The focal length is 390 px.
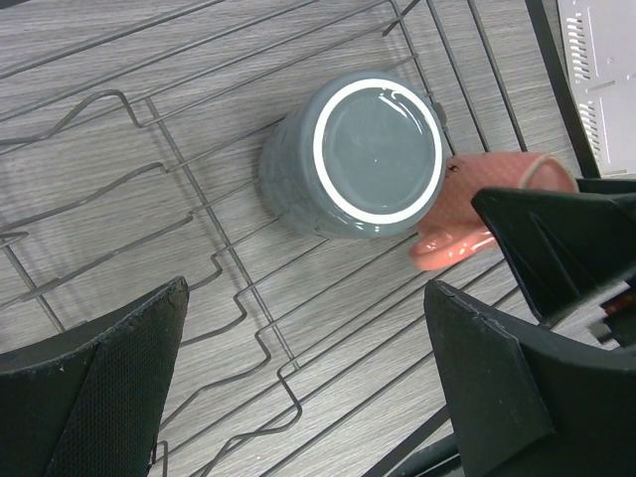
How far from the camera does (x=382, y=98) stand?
19.0 centimetres

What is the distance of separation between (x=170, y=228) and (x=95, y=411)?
0.628ft

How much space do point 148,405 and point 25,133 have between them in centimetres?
21.0

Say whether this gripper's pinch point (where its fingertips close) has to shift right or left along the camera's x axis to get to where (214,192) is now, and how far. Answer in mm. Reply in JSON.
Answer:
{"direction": "left", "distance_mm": 70}

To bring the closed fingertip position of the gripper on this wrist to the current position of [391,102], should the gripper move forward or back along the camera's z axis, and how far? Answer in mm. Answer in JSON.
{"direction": "forward", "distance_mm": 42}

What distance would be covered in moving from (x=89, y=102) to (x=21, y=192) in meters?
0.069

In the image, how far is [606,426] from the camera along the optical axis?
6.1 centimetres

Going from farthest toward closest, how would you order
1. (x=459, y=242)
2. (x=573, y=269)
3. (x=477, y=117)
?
1. (x=477, y=117)
2. (x=459, y=242)
3. (x=573, y=269)

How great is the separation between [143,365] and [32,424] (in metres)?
0.043

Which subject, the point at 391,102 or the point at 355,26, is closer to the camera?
the point at 391,102

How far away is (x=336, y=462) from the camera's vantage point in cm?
31.3

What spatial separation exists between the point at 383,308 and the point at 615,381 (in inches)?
10.43

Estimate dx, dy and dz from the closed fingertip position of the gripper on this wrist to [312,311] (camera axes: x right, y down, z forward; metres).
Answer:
(-0.002, 0.036, 0.151)

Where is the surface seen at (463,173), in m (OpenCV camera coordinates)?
(0.089, -0.041, 0.239)

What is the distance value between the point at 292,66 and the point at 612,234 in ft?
0.745

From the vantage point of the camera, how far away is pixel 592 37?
1.142 ft

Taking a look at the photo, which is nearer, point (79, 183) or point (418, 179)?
point (418, 179)

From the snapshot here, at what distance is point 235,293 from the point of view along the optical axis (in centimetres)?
28.0

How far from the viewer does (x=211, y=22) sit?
266 millimetres

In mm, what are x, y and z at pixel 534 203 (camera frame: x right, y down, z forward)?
(105, -18, 190)

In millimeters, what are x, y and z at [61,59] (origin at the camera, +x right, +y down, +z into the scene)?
(-159, -112, 238)

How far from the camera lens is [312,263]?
0.978 feet

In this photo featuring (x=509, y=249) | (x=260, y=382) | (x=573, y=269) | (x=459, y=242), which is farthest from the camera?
(x=260, y=382)

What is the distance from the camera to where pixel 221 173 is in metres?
0.273

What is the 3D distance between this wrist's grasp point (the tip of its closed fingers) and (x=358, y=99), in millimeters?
95

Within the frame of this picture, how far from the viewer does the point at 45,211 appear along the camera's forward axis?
0.239m

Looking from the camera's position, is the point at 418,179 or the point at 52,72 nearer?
the point at 418,179
